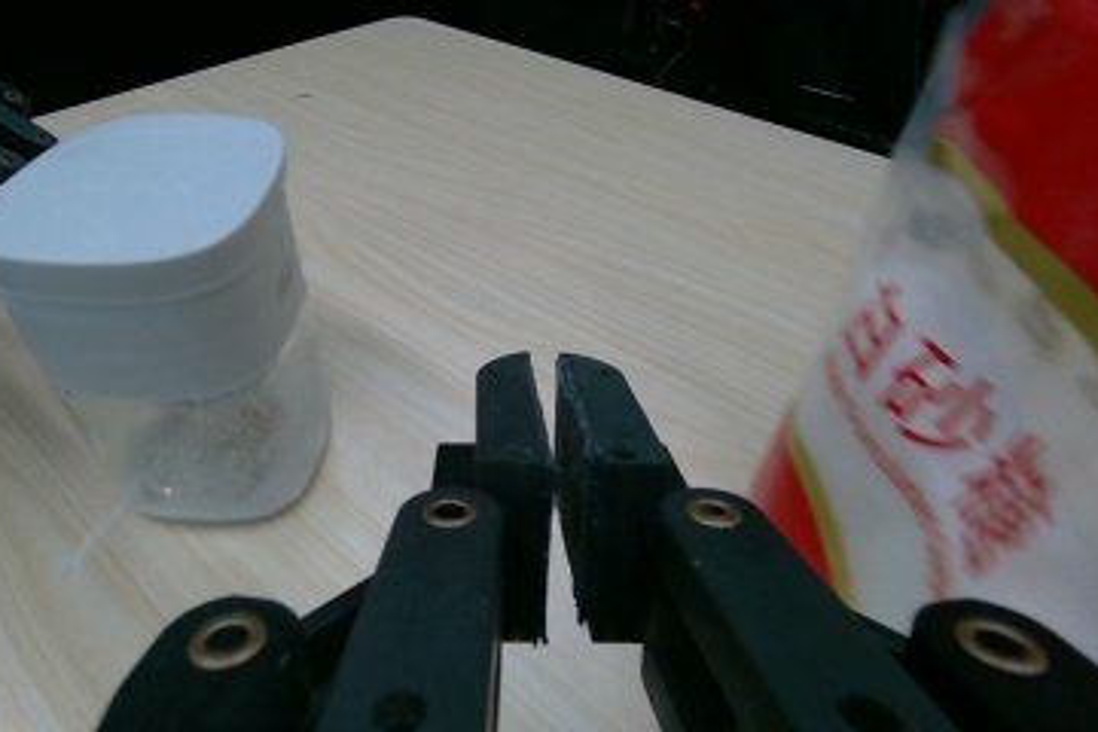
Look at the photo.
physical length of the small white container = 0.137 m
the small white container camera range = 0.172 m
